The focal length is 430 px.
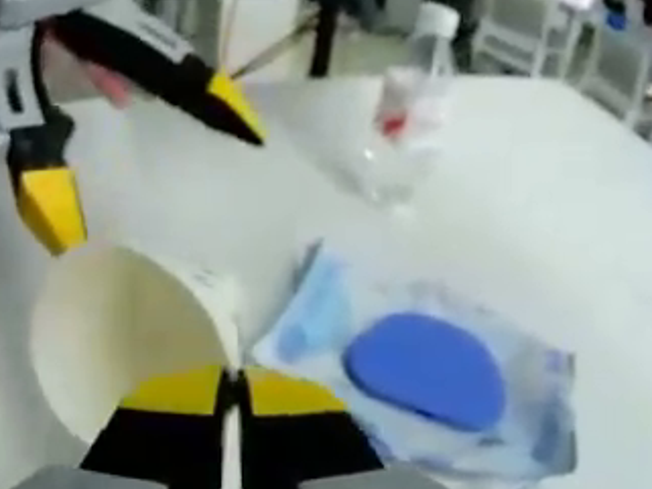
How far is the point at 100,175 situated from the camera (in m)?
0.335

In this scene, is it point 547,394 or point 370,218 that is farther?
point 370,218

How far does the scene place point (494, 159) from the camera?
1.682ft

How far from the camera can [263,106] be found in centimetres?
48.7

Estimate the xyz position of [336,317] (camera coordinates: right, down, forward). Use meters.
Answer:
(0.008, 0.047, 0.274)

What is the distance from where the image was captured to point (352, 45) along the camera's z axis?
3.183m

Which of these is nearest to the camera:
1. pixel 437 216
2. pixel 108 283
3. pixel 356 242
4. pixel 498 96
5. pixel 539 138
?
pixel 108 283

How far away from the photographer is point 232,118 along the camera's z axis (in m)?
0.227

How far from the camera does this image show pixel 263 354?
23.3cm

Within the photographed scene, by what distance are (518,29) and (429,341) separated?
3.458m

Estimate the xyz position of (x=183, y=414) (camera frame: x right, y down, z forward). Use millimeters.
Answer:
(-28, 37, 82)

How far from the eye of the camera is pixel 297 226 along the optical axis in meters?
0.345

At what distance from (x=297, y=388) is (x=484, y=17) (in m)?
3.552

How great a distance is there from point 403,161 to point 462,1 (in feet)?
10.645

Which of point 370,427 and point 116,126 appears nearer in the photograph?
point 370,427

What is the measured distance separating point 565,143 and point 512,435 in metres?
0.552

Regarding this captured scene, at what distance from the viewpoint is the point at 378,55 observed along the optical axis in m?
3.113

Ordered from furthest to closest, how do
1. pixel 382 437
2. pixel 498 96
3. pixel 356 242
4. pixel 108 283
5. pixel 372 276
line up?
1. pixel 498 96
2. pixel 356 242
3. pixel 372 276
4. pixel 382 437
5. pixel 108 283

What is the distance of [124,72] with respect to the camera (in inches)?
7.86

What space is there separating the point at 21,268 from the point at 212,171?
18.9 centimetres

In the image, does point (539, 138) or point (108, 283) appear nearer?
point (108, 283)

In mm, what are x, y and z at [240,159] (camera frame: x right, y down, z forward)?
(-80, -81, 397)

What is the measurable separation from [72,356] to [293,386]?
7.6 centimetres
